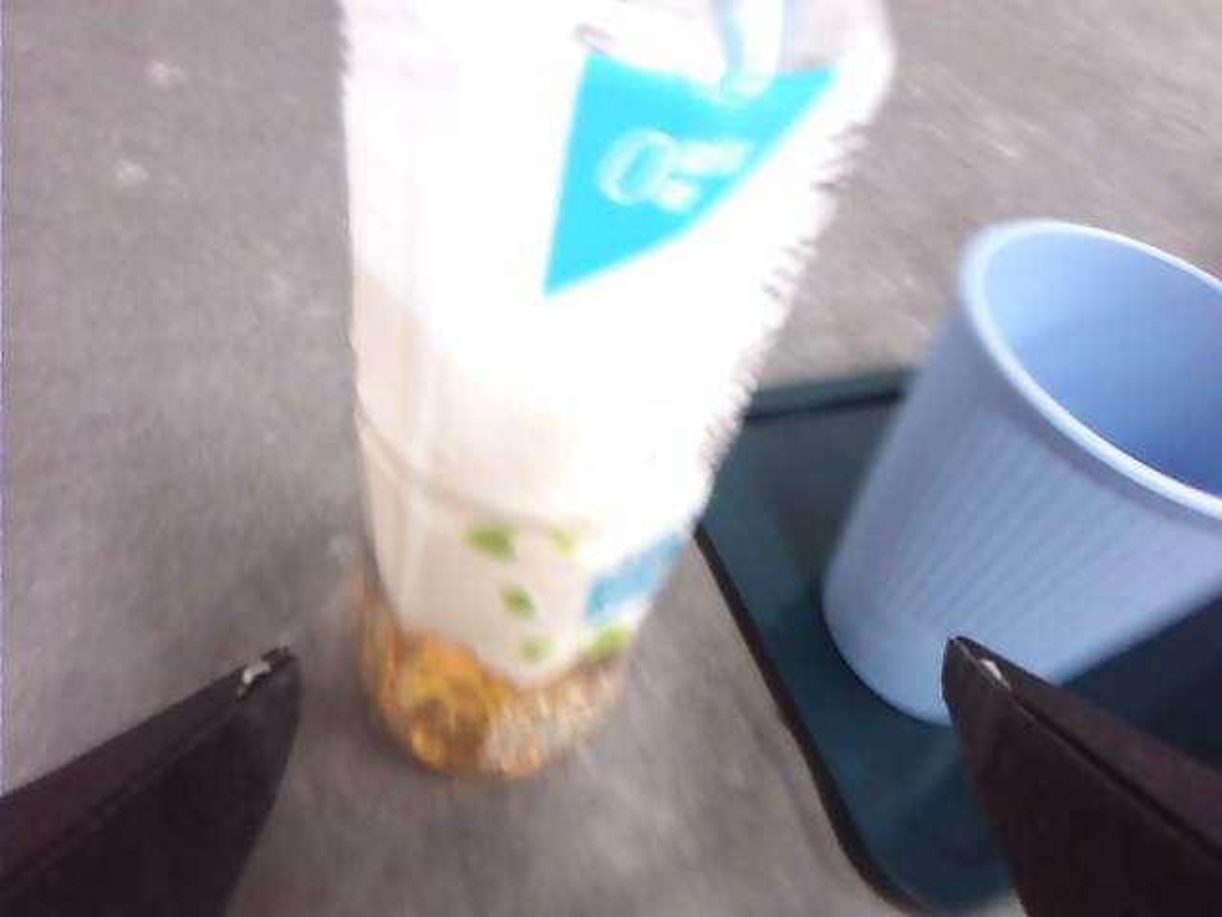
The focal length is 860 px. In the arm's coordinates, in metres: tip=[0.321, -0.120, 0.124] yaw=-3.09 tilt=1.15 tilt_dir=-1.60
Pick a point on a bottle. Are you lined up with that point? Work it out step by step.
Bottle: pixel (592, 182)
Going straight down, the gripper lands at: (560, 902)
Error right in the picture: about -0.015 m, ignoring height (the point only appears right of the landing spot because of the viewpoint)
Error up in the picture: about 0.017 m
Picture right, in the arm's axes = (cos(yaw), sin(yaw)) = (cos(-3.09), sin(-3.09)) = (-0.999, -0.052)
Picture up, in the arm's axes = (-sin(yaw), cos(yaw)) = (0.052, -0.999)
Move = error right * picture right + error up * picture up = -0.015 * (-0.999, -0.052) + 0.017 * (0.052, -0.999) = (0.016, -0.016) m
Goal = tip + move = (0.321, -0.120) + (0.016, -0.016) = (0.337, -0.136) m
Distance to move = sqrt(0.016^2 + (-0.016)^2) = 0.023 m
Lined up (within 0.02 m)? 0.023 >= 0.02, so no
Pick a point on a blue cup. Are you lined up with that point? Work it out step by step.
Blue cup: pixel (1037, 514)
Going straight down, the gripper lands at: (560, 902)
Error right in the picture: about 0.077 m
Error up in the picture: about 0.042 m
Picture right, in the arm's axes = (cos(yaw), sin(yaw)) = (cos(-3.09), sin(-3.09)) = (-0.999, -0.052)
Picture up, in the arm's axes = (-sin(yaw), cos(yaw)) = (0.052, -0.999)
Move = error right * picture right + error up * picture up = 0.077 * (-0.999, -0.052) + 0.042 * (0.052, -0.999) = (-0.075, -0.046) m
Goal = tip + move = (0.321, -0.120) + (-0.075, -0.046) = (0.246, -0.166) m
Distance to move = sqrt((-0.075)^2 + (-0.046)^2) = 0.088 m
Lined up (within 0.02 m)? 0.088 >= 0.02, so no
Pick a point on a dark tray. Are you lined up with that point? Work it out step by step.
Dark tray: pixel (888, 772)
Going straight down, the gripper lands at: (560, 902)
Error right in the picture: about 0.080 m
Error up in the picture: about 0.032 m
Picture right, in the arm's axes = (cos(yaw), sin(yaw)) = (cos(-3.09), sin(-3.09)) = (-0.999, -0.052)
Picture up, in the arm's axes = (-sin(yaw), cos(yaw)) = (0.052, -0.999)
Move = error right * picture right + error up * picture up = 0.080 * (-0.999, -0.052) + 0.032 * (0.052, -0.999) = (-0.078, -0.036) m
Goal = tip + move = (0.321, -0.120) + (-0.078, -0.036) = (0.243, -0.156) m
Distance to move = sqrt((-0.078)^2 + (-0.036)^2) = 0.086 m
Lined up (within 0.02 m)? 0.086 >= 0.02, so no
